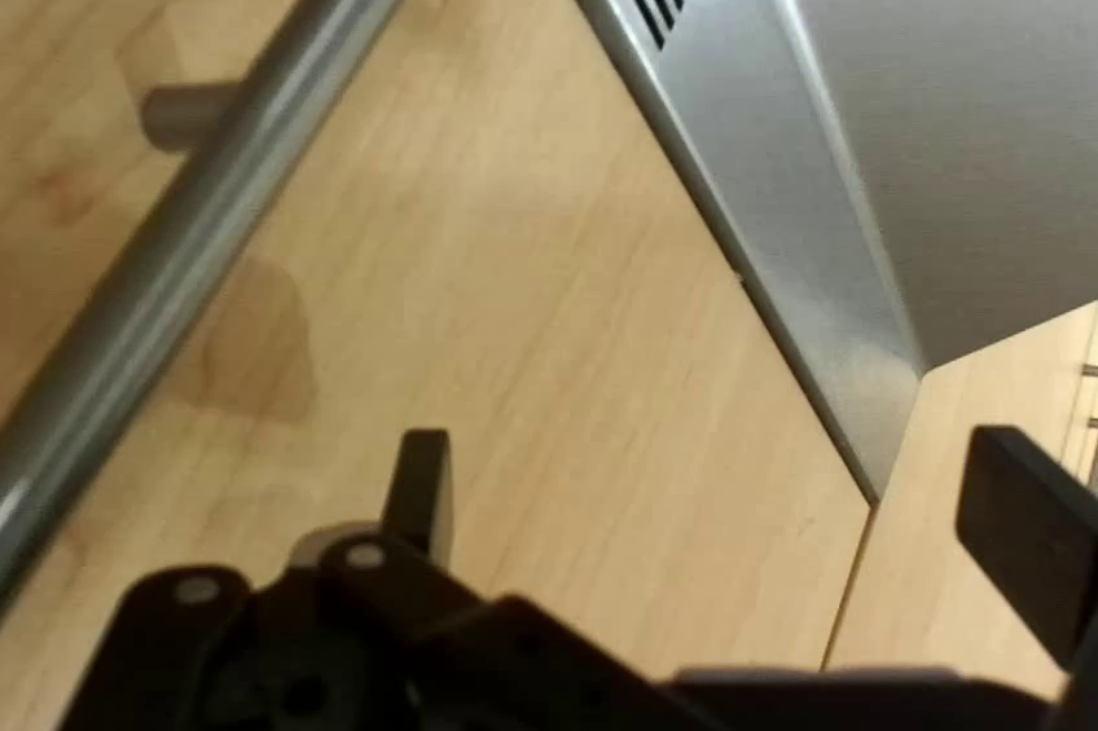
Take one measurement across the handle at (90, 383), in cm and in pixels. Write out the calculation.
True size ≈ 1.1 cm
Endpoints: (50, 356), (135, 414)
Size in pixels = √((135 − 50)² + (414 − 356)²) = 103 px
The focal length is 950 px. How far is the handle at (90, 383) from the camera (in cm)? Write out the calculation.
Distance from the camera = focal length × true size / size in pixels = 950 × 1.1 / 103 = 10.1 cm
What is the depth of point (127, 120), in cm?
13.5
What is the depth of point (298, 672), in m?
0.11
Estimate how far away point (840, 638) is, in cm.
39.4
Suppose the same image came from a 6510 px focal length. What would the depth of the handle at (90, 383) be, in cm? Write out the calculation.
Distance from the camera = focal length × true size / size in pixels = 6510 × 1.1 / 103 = 69.5 cm
